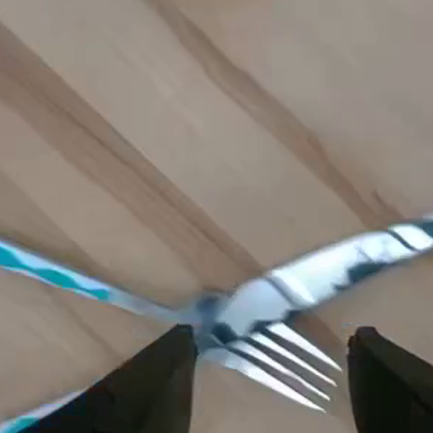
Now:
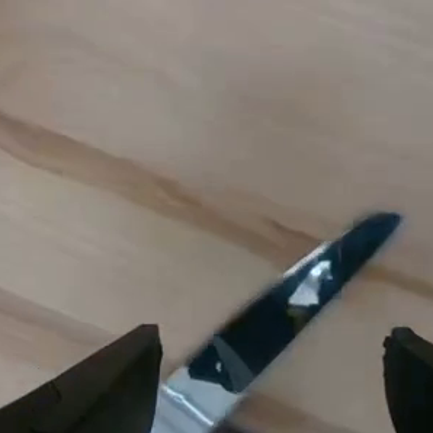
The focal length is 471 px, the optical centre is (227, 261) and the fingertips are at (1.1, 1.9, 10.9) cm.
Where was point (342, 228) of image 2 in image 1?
[419, 214]
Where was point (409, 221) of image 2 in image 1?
out of view
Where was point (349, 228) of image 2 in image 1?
[420, 220]
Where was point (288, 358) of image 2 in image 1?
[341, 299]
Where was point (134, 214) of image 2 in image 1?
[280, 153]
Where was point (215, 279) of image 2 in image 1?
[317, 219]
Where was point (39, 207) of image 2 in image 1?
[214, 122]
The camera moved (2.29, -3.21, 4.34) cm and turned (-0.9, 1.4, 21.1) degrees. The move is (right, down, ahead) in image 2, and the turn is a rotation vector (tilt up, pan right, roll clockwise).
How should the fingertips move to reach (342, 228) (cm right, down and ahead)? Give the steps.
Same point in image 1: (419, 214)
Lens distortion: small
Corrected for the turn = (419, 214) rotated by (0.9, -1.4, -21.1) degrees = (376, 144)
Shift in y = 144 - 228 = -84 px
Pixels from centre = 144 - 261 = -117 px
Depth = (focal length * move down - pixels from centre * move ahead) / shift = (471 * (-3.21) - (-117) * 4.34) / (-84) = (-1511.91 - (-507.78)) / (-84) = -1004.13 / (-84) = 12.0 cm
Right of the camera = (x - centre x) * depth / focal length = (342 - 227) * 12.0 / 471 = 2.9 cm
Down from the camera = (y - centre y) * depth / focal length = (228 - 261) * 12.0 / 471 = -0.8 cm
From the fingertips = (right, down, depth) - fingertips = (2.9, -0.8, 12.0) - (1.1, 1.9, 10.9) = (1.8, -2.7, 1.1) cm
Between the fingers? no
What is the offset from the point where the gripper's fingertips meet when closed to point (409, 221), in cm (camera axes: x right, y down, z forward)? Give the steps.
Same point in image 1: out of view, so can't triangulate
Estimated depth: about 11.4 cm
Right of the camera = (x - centre x) * depth / focal length = (409 - 227) * 11.4 / 471 = 4.4 cm
Down from the camera = (y - centre y) * depth / focal length = (221 - 261) * 11.4 / 471 = -1.0 cm
From the fingertips = (right, down, depth) - fingertips = (4.4, -1.0, 11.4) - (1.1, 1.9, 10.9) = (3.3, -2.9, 0.5) cm
Between the fingers? no
